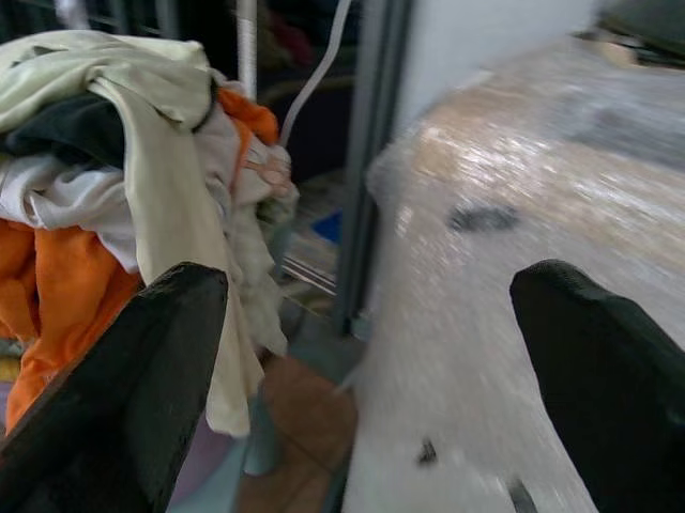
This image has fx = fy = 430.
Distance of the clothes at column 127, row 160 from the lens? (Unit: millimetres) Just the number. 312
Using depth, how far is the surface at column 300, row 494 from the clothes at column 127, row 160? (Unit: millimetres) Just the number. 806
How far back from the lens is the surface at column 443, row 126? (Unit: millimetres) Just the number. 349
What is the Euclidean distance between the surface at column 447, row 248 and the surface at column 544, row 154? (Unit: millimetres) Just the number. 101
